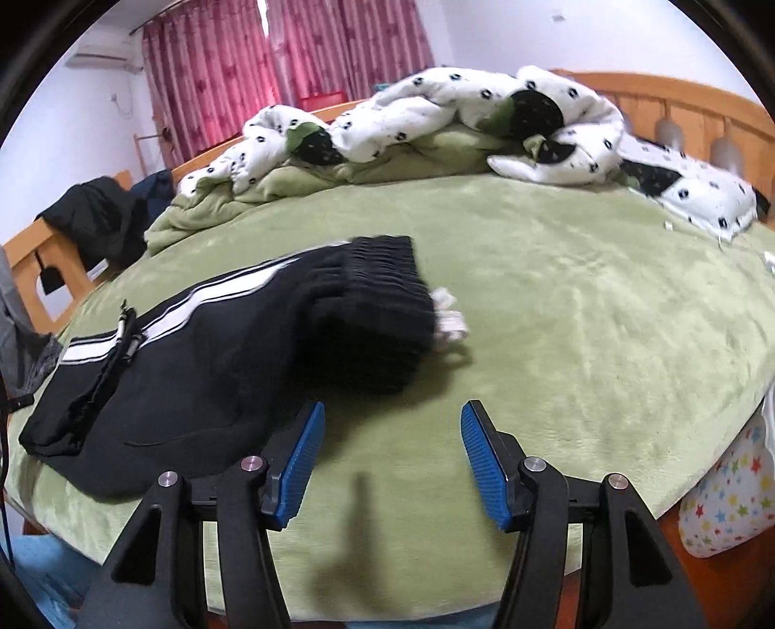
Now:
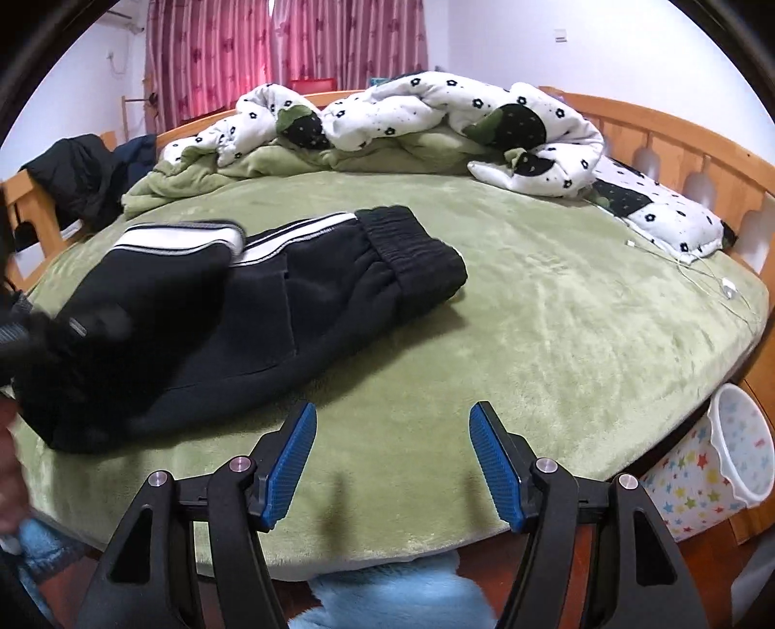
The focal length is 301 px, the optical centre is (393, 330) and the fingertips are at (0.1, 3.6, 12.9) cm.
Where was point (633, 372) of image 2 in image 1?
[687, 388]
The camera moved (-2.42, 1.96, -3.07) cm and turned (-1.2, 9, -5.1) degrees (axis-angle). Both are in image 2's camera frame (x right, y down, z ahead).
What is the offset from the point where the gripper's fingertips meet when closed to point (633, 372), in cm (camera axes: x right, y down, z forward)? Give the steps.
Match in image 1: (687, 388)
Lens distortion: too large to triangulate
Depth by eye ~ 19.3 cm
Right of the camera ~ 20.5 cm
Down from the camera ~ 3.6 cm
Offset = (right, down, depth) - fingertips = (20.5, 3.6, 19.3) - (0.1, 3.6, 12.9) = (20.4, 0.0, 6.4) cm
Would closing now pinch that exact spot? no
